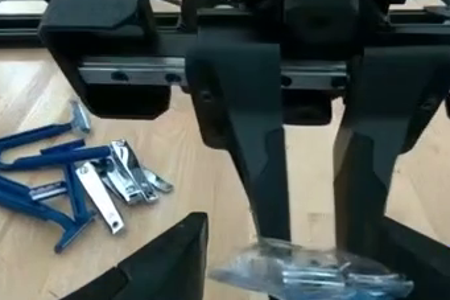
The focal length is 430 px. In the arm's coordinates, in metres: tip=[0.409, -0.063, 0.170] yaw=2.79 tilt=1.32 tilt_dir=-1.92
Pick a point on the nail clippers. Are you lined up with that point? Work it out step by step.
Nail clippers: pixel (123, 175)
Where the gripper would land if lowered straight down: below the picture
Error right in the picture ~ -0.114 m
Error up in the picture ~ 0.211 m
Picture right, in the arm's axes = (cos(yaw), sin(yaw)) = (cos(2.79), sin(2.79)) = (-0.939, 0.344)
Picture up, in the arm's axes = (-sin(yaw), cos(yaw)) = (-0.344, -0.939)
Move = error right * picture right + error up * picture up = -0.114 * (-0.939, 0.344) + 0.211 * (-0.344, -0.939) = (0.034, -0.237) m
New position = tip + move = (0.409, -0.063) + (0.034, -0.237) = (0.443, -0.300) m
Length of the move = sqrt(0.034**2 + (-0.237)**2) = 0.239 m
Lined up (within 0.02 m)? 0.239 >= 0.02, so no
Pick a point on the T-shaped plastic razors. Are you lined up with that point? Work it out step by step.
T-shaped plastic razors: pixel (37, 160)
Where the gripper would land if lowered straight down: below the picture
Error right in the picture ~ -0.195 m
Error up in the picture ~ 0.229 m
Picture right, in the arm's axes = (cos(yaw), sin(yaw)) = (cos(2.79), sin(2.79)) = (-0.939, 0.344)
Picture up, in the arm's axes = (-sin(yaw), cos(yaw)) = (-0.344, -0.939)
Move = error right * picture right + error up * picture up = -0.195 * (-0.939, 0.344) + 0.229 * (-0.344, -0.939) = (0.104, -0.282) m
New position = tip + move = (0.409, -0.063) + (0.104, -0.282) = (0.513, -0.345) m
Length of the move = sqrt(0.104**2 + (-0.282)**2) = 0.301 m
Lined up (within 0.02 m)? 0.301 >= 0.02, so no
